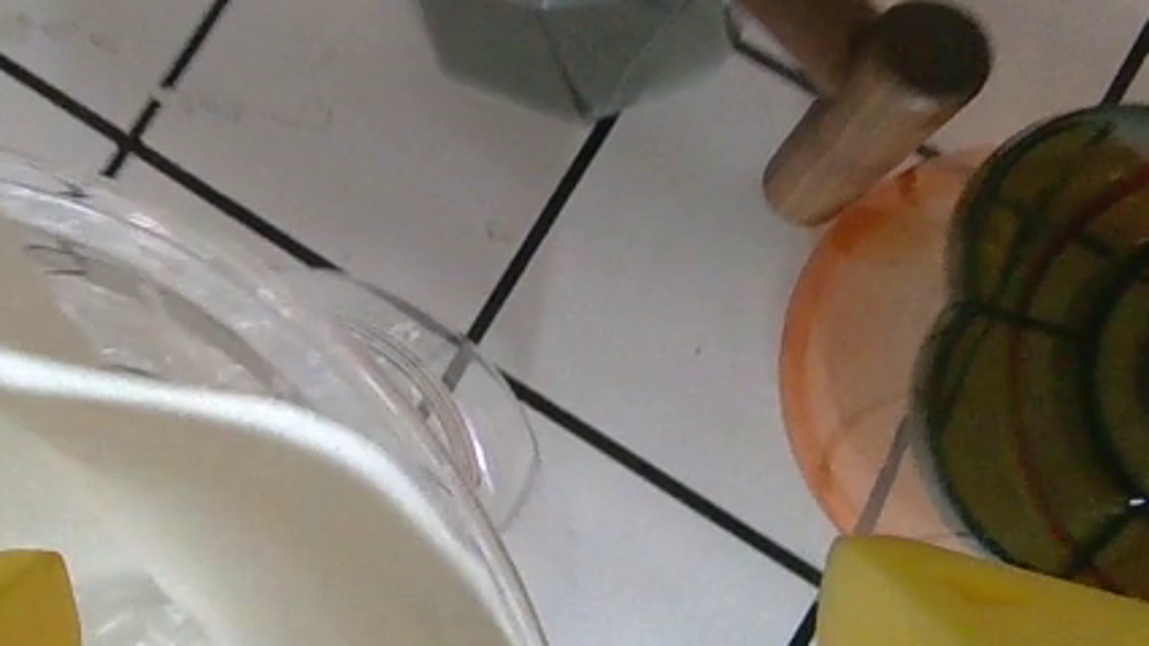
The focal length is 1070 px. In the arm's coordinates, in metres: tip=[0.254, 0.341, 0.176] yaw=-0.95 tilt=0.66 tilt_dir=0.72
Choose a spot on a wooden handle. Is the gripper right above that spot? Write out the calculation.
Wooden handle: pixel (812, 6)
Where the gripper would land: (491, 480)
Error right in the image ≈ 0.059 m
Error up in the image ≈ 0.082 m
Image right, in the arm's axes = (cos(yaw), sin(yaw)) = (cos(-0.95), sin(-0.95)) = (0.582, -0.813)
Image up, in the arm's axes = (-sin(yaw), cos(yaw)) = (0.813, 0.582)
Move = error right · image right + error up · image up = 0.059 · (0.582, -0.813) + 0.082 · (0.813, 0.582) = (0.101, 0.000) m
New position = tip + move = (0.254, 0.341) + (0.101, 0.000) = (0.355, 0.341) m
Distance to move = √(0.101² + 0.000²) = 0.101 m
Lined up (within 0.02 m)? 0.101 ≥ 0.02, so no
